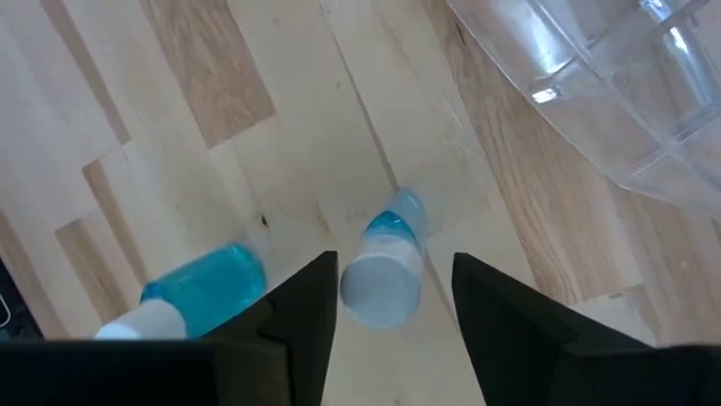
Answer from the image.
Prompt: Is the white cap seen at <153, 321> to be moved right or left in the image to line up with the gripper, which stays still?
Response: Right.

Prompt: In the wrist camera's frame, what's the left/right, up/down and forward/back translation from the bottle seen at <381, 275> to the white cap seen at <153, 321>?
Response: Left: 81 mm, then down: 24 mm, then forward: 34 mm.

